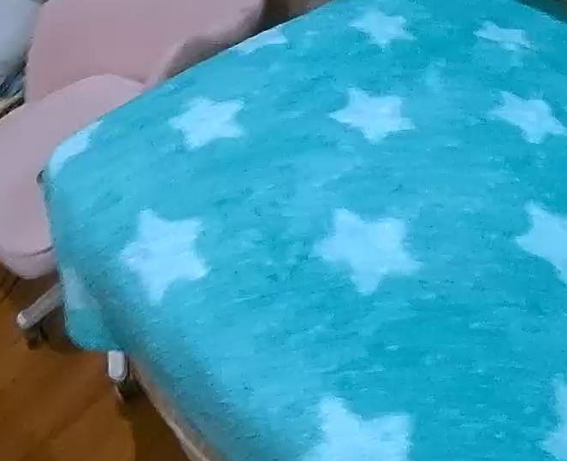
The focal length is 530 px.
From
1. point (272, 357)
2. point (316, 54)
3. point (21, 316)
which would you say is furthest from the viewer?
point (21, 316)

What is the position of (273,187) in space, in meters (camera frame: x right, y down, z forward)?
(-0.006, -0.025, 0.312)

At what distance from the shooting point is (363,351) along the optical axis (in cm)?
23.8

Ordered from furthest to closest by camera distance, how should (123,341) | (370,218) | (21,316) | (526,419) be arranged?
(21,316) > (123,341) > (370,218) > (526,419)

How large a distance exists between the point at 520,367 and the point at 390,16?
0.332 metres

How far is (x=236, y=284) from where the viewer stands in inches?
10.59

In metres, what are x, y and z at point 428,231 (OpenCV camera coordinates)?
(0.079, 0.000, 0.281)

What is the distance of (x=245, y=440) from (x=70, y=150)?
0.246 meters

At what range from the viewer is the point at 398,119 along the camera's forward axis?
34.6 cm

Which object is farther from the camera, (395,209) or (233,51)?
(233,51)

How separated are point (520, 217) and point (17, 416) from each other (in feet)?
3.661

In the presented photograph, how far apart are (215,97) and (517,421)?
0.292m

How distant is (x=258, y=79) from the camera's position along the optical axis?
1.263 feet

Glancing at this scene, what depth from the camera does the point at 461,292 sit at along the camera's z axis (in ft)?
0.832

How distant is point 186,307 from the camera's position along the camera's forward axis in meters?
0.268

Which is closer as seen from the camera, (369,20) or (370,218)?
(370,218)

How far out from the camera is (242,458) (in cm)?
25.6

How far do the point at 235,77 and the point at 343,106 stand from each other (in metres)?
0.090

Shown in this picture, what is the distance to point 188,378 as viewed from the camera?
26.1cm

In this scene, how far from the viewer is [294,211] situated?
0.976 ft

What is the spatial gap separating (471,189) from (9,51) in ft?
3.791

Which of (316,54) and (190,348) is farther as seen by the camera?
(316,54)

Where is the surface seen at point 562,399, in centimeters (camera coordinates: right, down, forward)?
(12.8, 7.7, 21.0)
